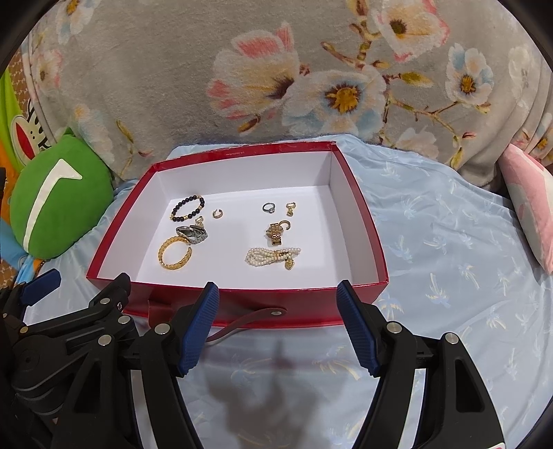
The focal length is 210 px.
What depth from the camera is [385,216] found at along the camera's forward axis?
13.30 inches

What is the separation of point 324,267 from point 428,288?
0.509 ft

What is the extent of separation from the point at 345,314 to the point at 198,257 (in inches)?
9.81

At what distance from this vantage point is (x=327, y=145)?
31.6 cm

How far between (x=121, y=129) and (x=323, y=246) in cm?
49.3

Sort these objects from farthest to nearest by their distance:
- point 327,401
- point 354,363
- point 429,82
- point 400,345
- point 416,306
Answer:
point 429,82 > point 416,306 > point 354,363 > point 327,401 > point 400,345

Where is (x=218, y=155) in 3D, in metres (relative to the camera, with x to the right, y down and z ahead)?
(-0.097, -0.126, 0.329)

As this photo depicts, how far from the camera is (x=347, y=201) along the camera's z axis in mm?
278

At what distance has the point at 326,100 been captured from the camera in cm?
34.8

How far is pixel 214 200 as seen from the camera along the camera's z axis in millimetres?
376

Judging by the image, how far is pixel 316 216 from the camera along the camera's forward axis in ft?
1.09

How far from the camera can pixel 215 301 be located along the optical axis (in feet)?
0.35

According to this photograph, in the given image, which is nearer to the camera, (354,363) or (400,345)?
(400,345)

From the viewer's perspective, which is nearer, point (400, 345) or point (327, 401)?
point (400, 345)

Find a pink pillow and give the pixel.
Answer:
(529, 200)

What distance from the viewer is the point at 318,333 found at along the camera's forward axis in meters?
0.22

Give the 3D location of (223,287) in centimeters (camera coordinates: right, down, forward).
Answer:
(-6.9, 7.0, 26.2)

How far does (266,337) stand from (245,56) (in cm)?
42.2
